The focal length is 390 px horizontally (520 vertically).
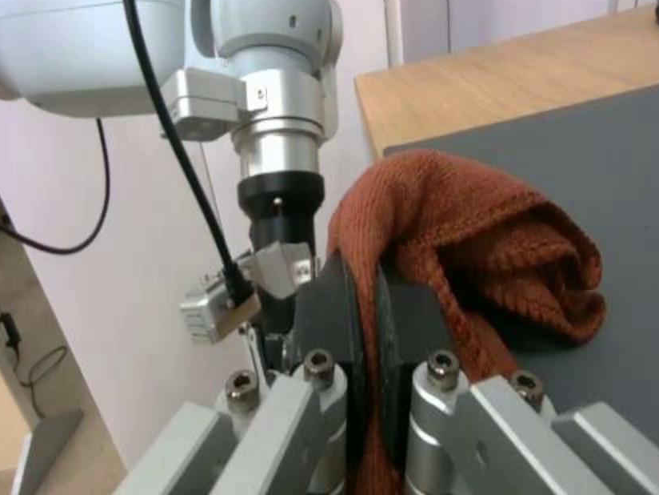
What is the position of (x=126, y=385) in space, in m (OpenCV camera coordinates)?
(-0.505, 0.257, 0.955)

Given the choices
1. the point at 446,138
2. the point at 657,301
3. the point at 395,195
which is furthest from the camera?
the point at 446,138

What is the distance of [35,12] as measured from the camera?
0.965 ft

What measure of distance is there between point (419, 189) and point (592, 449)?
74mm

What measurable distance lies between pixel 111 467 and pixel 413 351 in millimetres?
1315

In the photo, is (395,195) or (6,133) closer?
(395,195)

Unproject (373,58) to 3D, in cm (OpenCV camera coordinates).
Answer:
(8.1, -26.1, 72.6)

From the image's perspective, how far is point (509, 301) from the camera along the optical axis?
14.9cm

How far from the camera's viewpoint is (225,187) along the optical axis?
32.48 inches

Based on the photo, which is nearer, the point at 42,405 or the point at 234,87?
the point at 234,87

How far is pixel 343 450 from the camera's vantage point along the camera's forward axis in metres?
0.089

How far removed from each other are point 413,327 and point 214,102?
0.659 feet

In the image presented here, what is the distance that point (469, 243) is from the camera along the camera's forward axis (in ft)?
0.460

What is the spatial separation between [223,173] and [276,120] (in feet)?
1.871

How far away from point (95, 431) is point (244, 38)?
1325 millimetres

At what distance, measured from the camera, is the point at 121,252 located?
84.8cm

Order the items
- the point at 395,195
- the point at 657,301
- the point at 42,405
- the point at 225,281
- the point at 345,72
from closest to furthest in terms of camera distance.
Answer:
the point at 395,195 < the point at 657,301 < the point at 225,281 < the point at 345,72 < the point at 42,405

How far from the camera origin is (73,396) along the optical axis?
54.59 inches

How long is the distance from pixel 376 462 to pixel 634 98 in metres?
0.370

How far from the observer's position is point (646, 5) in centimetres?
62.0

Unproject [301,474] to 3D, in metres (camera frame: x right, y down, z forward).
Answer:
(-0.005, 0.032, 0.073)

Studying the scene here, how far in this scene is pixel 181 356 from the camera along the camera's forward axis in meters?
0.933
